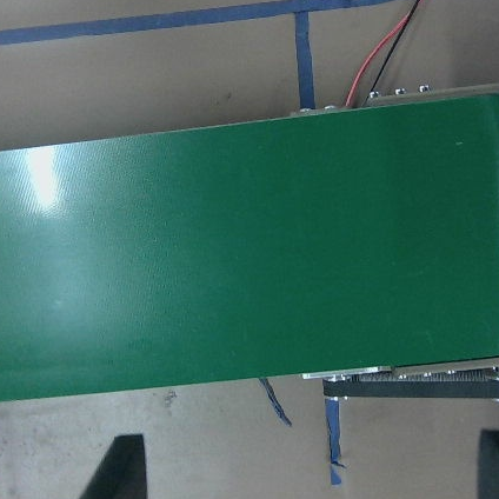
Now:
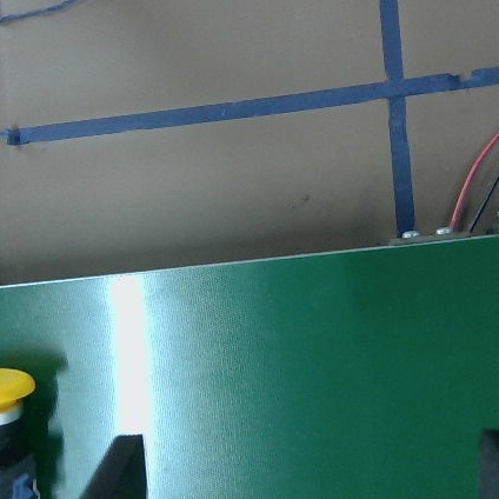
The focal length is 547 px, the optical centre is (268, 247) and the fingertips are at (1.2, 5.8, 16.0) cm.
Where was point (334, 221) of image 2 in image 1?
[251, 114]
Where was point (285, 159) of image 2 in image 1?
[210, 63]
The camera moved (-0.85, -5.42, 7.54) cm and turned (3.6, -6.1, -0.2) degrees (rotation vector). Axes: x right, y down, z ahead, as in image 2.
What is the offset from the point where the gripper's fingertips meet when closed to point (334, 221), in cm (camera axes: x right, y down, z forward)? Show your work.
In image 1: (251, 114)
Lens distortion: small
Without the rotation = (251, 114) rotated by (-3.6, 6.1, 0.2) degrees = (310, 150)
Parallax in y = 150 − 221 = -71 px
Pixels from centre = 150 − 247 = -97 px
Depth = (focal length × move down − pixels from centre × move ahead) ÷ parallax = (547 × (-5.42) − (-97) × 7.54) ÷ (-71) = (-2964.74 − (-731.38)) ÷ (-71) = -2233.36 ÷ (-71) = 31.5 cm
Right of the camera = (x − centre x) × depth ÷ focal length = (334 − 268) × 31.5 ÷ 547 = 3.8 cm
Down from the camera = (y − centre y) × depth ÷ focal length = (221 − 247) × 31.5 ÷ 547 = -1.5 cm
Offset = (right, down, depth) − fingertips = (3.8, -1.5, 31.5) − (1.2, 5.8, 16.0) = (2.6, -7.3, 15.5) cm
Would the fingertips close on that exact spot? no
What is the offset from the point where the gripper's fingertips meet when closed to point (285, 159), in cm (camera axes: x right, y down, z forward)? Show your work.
In image 1: (210, 63)
Lens distortion: small
Without the rotation = (210, 63) rotated by (-3.6, 6.1, 0.2) degrees = (270, 101)
Parallax in y = 101 − 159 = -58 px
Pixels from centre = 101 − 247 = -146 px
Depth = (focal length × move down − pixels from centre × move ahead) ÷ parallax = (547 × (-5.42) − (-146) × 7.54) ÷ (-58) = (-2964.74 − (-1100.84)) ÷ (-58) = -1863.9 ÷ (-58) = 32.1 cm
Right of the camera = (x − centre x) × depth ÷ focal length = (285 − 268) × 32.1 ÷ 547 = 1.0 cm
Down from the camera = (y − centre y) × depth ÷ focal length = (159 − 247) × 32.1 ÷ 547 = -5.2 cm
Offset = (right, down, depth) − fingertips = (1.0, -5.2, 32.1) − (1.2, 5.8, 16.0) = (-0.2, -11.0, 16.1) cm
Would the fingertips close on that exact spot? no
